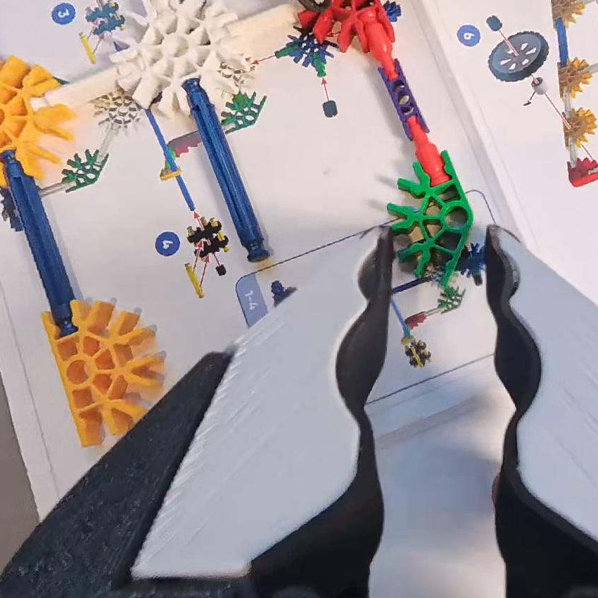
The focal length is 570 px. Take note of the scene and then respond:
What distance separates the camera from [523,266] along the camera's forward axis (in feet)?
0.357

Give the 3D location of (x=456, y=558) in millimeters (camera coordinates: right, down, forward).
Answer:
(43, 67, 141)

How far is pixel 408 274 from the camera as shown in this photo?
0.155 m

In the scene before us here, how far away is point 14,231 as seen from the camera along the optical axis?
7.31 inches

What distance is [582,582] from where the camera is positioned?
2.40 inches

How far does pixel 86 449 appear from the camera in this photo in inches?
6.75

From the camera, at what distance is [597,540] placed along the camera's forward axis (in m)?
0.059

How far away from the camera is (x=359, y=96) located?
16.4cm

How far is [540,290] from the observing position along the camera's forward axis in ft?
0.331

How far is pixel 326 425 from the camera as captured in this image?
0.082 m
